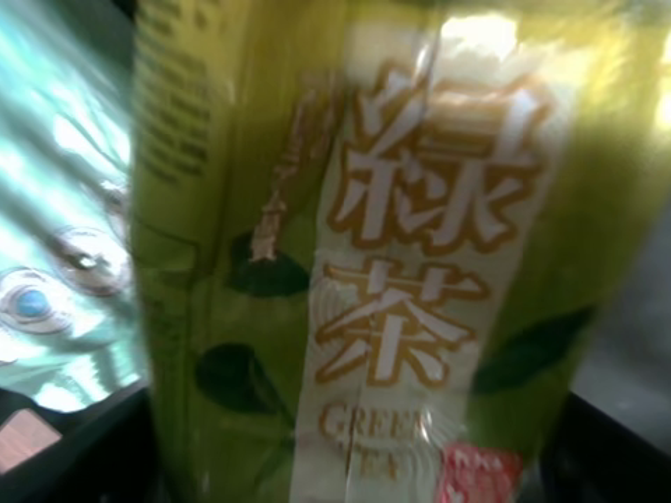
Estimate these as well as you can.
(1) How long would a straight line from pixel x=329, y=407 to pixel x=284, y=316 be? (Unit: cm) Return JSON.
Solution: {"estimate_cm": 1.6}
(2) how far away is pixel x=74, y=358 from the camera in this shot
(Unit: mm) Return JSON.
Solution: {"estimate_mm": 98}
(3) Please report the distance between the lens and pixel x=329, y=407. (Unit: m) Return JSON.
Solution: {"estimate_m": 0.067}
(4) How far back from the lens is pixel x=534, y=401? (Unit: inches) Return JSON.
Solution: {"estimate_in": 2.6}
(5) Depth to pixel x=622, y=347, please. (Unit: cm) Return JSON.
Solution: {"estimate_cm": 9.6}
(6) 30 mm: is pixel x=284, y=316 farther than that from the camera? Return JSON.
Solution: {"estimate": true}
